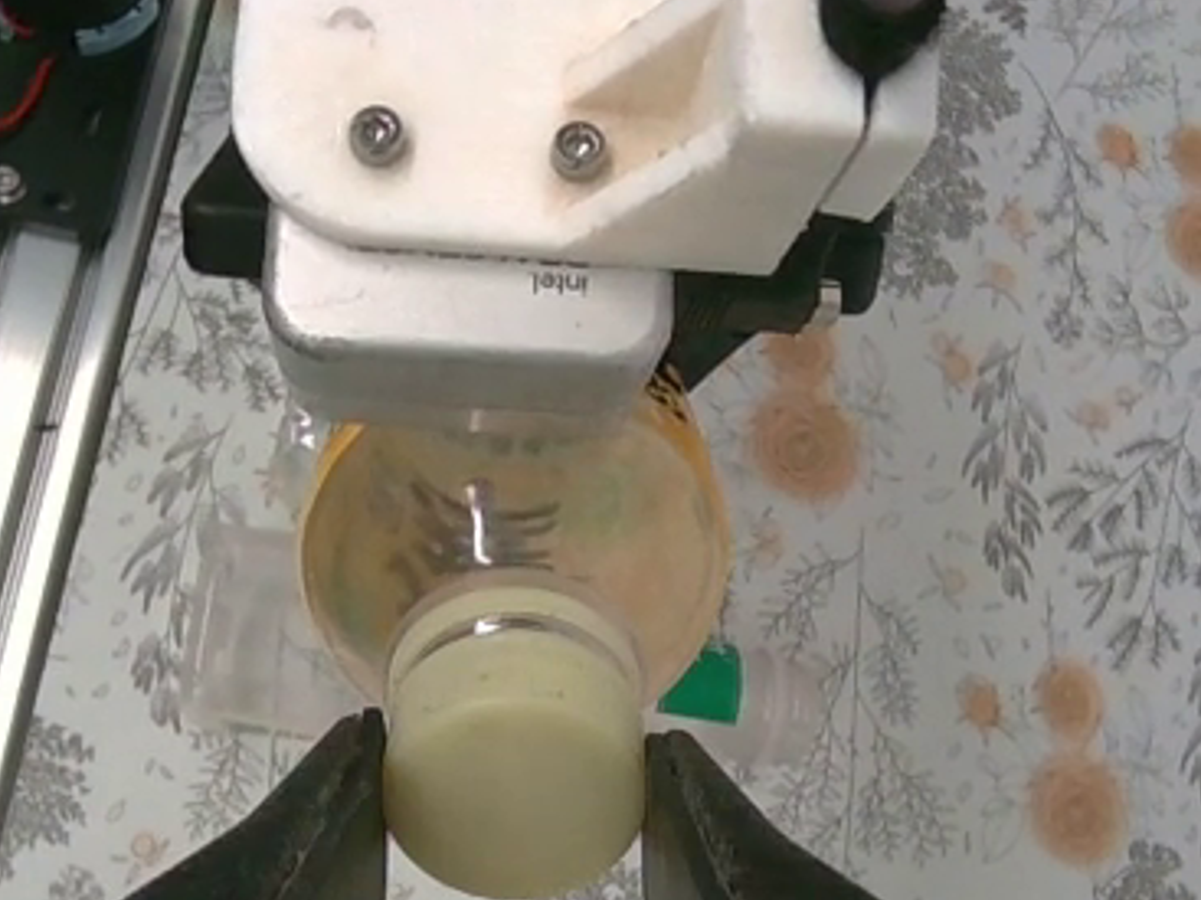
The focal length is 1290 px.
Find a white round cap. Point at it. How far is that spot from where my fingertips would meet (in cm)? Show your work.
Where the fingertips would meet: at (518, 756), depth ≈ 14.9 cm
White round cap: at (515, 685), depth ≈ 13.6 cm
Ahead = object depth - fingertip depth = 13.6 - 14.9 = -1.3 cm
Right of the fingertips ≈ 0.0 cm
Down from the fingertips ≈ -0.9 cm
Total distance = √(ahead² + right² + down²) = √((-1.3)² + 0.0² + (-0.9)²) = 1.6 cm
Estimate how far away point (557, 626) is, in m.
0.145
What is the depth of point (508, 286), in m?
0.130
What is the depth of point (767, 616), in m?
0.482
